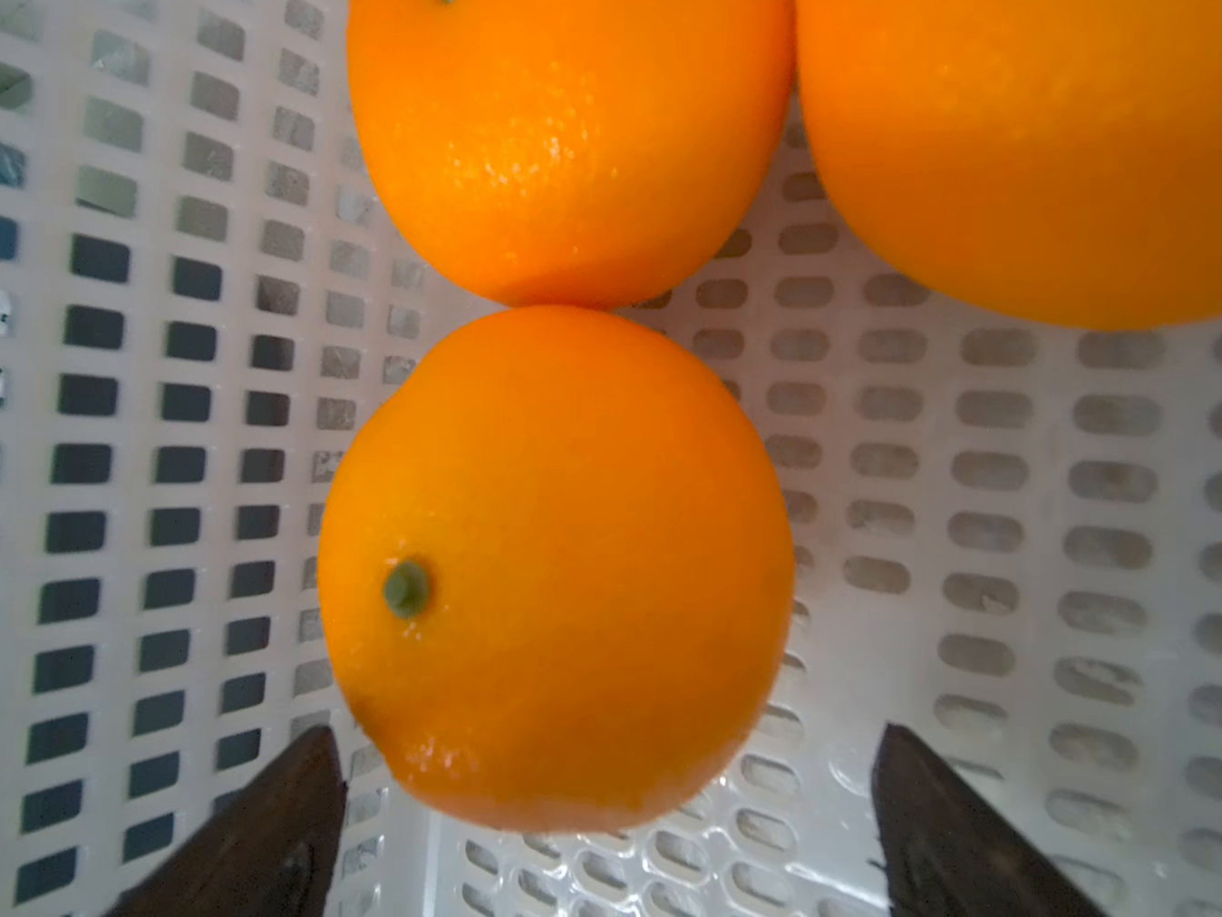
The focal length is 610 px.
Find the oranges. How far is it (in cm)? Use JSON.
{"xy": [555, 564], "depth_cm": 7.3}
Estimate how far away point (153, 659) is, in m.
0.112
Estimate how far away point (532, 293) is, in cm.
9.7
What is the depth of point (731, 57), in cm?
8.3
